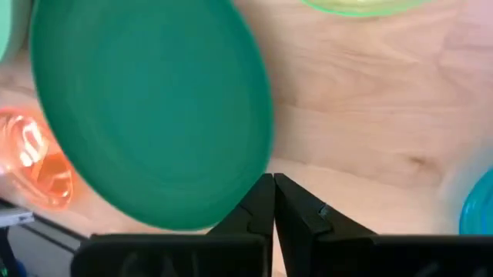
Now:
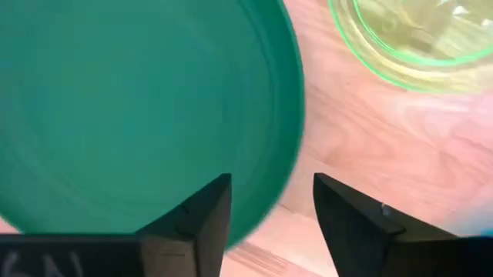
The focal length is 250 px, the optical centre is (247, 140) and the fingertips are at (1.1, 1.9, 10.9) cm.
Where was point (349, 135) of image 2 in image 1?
[334, 78]
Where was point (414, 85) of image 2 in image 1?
[381, 9]
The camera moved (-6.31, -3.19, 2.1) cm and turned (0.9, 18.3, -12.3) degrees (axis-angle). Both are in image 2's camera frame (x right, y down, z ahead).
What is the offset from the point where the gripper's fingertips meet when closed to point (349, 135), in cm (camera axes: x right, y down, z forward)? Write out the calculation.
Match in image 1: (334, 78)
Lens distortion: small
Without the rotation = (334, 78) rotated by (-0.9, -18.3, 12.3) degrees = (261, 96)
Parallax in x = 261 - 349 = -88 px
Pixels from centre = 261 - 247 = 14 px
Depth = (focal length * move right - pixels from centre * move ahead) / parallax = (250 * (-6.31) - 14 * 2.1) / (-88) = (-1577.5 - 29.4) / (-88) = -1606.9 / (-88) = 18.3 cm
Right of the camera = (x - centre x) * depth / focal length = (349 - 247) * 18.3 / 250 = 7.5 cm
Down from the camera = (y - centre y) * depth / focal length = (135 - 140) * 18.3 / 250 = -0.4 cm
Offset = (right, down, depth) - fingertips = (7.5, -0.4, 18.3) - (1.1, 1.9, 10.9) = (6.4, -2.3, 7.4) cm
If I closed now, would that point be between the fingertips? no
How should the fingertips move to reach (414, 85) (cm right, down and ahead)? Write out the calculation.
Match in image 1: (381, 9)
Lens distortion: small
Without the rotation = (381, 9) rotated by (-0.9, -18.3, 12.3) degrees = (311, 49)
Parallax in x = 311 - 414 = -103 px
Pixels from centre = 311 - 247 = 64 px
Depth = (focal length * move right - pixels from centre * move ahead) / parallax = (250 * (-6.31) - 64 * 2.1) / (-103) = (-1577.5 - 134.4) / (-103) = -1711.9 / (-103) = 16.6 cm
Right of the camera = (x - centre x) * depth / focal length = (414 - 247) * 16.6 / 250 = 11.1 cm
Down from the camera = (y - centre y) * depth / focal length = (85 - 140) * 16.6 / 250 = -3.7 cm
Offset = (right, down, depth) - fingertips = (11.1, -3.7, 16.6) - (1.1, 1.9, 10.9) = (10.0, -5.6, 5.7) cm
If I closed now, would that point be between the fingertips? no
